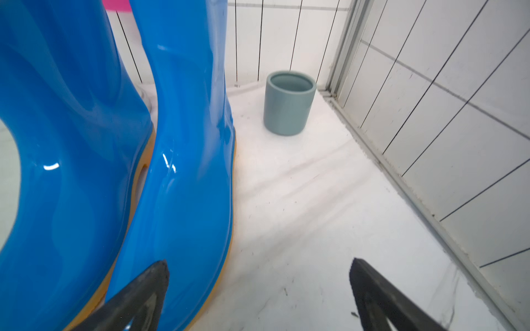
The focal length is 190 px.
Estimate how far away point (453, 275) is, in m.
0.185
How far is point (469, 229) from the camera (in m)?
0.233
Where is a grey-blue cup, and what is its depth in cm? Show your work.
Position in the image: (295, 101)
Opposite edges: (284, 135), (293, 71)
Apparent span = √((293 − 284)² + (135 − 71)²) = 65 px
Physical span ≈ 9.9 cm
Depth = focal length × physical span / apparent span = 190 × 9.9 / 65 = 28.9 cm
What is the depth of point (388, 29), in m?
0.327
